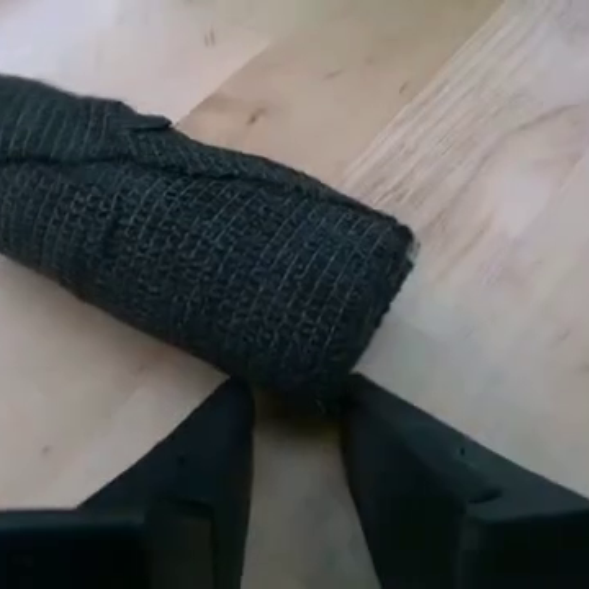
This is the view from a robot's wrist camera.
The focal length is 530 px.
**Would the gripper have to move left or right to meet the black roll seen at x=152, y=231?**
Easy: left.

